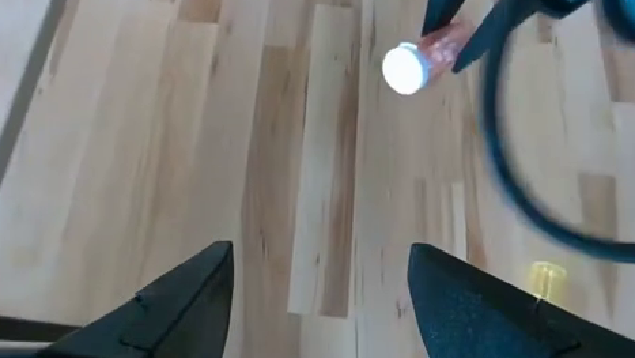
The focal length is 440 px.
Give me the depth of the spot at (322, 68). (Unit: centimetres) 39.0 cm.
Give me the depth of the spot at (545, 102). (Unit: centimetres) 39.4 cm.
Give me the depth of the spot at (562, 272). (Unit: centimetres) 34.1 cm.
Give me the depth of the spot at (142, 14). (Unit: centimetres) 39.8 cm.
Give me the depth of the spot at (370, 49). (Unit: centimetres) 40.1 cm.
Give me the depth of the spot at (578, 37). (Unit: centimetres) 42.0 cm.
Depth reading at the spot at (18, 268) in centimetres? About 31.0 cm from the camera.
